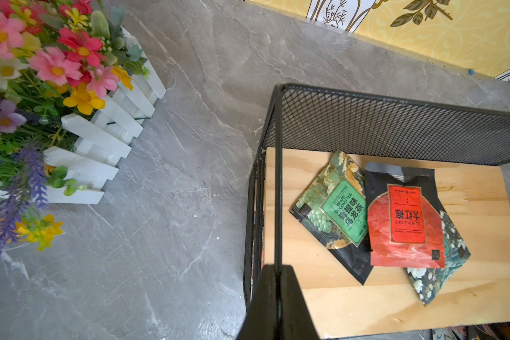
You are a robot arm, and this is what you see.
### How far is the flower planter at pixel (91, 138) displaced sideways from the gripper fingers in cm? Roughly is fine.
Probably 22 cm to the left.

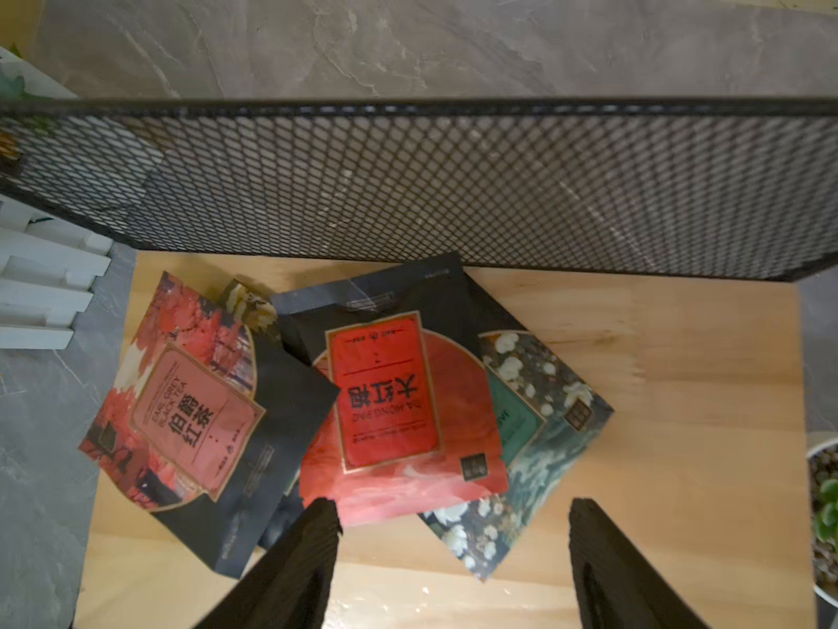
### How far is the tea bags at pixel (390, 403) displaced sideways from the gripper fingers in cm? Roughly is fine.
Probably 2 cm to the left.

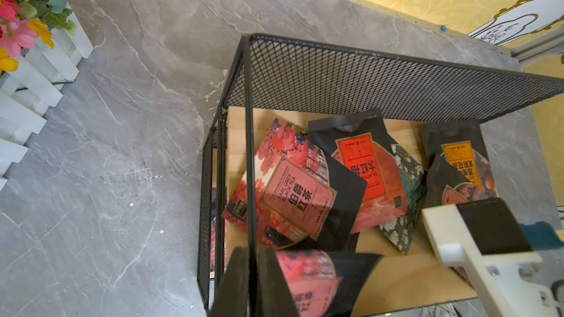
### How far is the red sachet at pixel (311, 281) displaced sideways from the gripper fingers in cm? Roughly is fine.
Probably 4 cm to the right.

